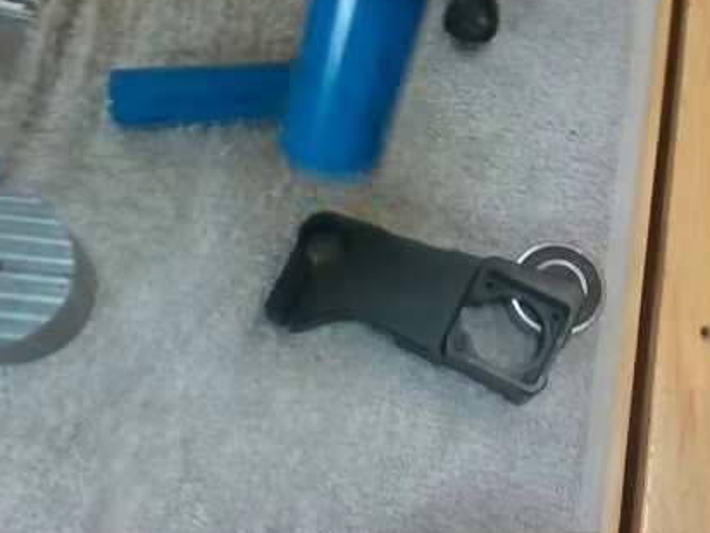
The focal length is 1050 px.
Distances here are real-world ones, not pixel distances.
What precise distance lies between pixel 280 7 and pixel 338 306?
4.44 inches

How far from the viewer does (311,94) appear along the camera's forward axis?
163 millimetres

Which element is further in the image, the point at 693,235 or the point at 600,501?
the point at 693,235

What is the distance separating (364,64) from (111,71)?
0.224m

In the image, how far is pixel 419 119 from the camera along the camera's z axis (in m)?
0.363

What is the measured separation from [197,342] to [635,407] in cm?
14.3

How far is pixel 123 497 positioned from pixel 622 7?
9.38 inches

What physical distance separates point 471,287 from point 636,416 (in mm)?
69

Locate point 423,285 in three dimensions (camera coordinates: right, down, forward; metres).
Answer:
(0.022, 0.006, 0.333)

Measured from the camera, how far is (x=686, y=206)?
1.170 feet

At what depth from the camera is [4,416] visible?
333 mm

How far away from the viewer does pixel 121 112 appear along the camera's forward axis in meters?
0.349

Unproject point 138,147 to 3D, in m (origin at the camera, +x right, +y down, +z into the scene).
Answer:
(-0.074, -0.040, 0.358)

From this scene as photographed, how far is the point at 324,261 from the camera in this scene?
338 millimetres

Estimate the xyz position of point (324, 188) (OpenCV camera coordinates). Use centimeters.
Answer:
(-1.0, -2.6, 35.6)

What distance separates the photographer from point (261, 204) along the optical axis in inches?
13.93

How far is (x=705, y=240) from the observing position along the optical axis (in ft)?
1.160

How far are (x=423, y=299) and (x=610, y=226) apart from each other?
0.072 meters

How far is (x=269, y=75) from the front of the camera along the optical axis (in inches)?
13.84

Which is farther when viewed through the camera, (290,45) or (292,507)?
(290,45)

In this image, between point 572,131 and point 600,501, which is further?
point 572,131
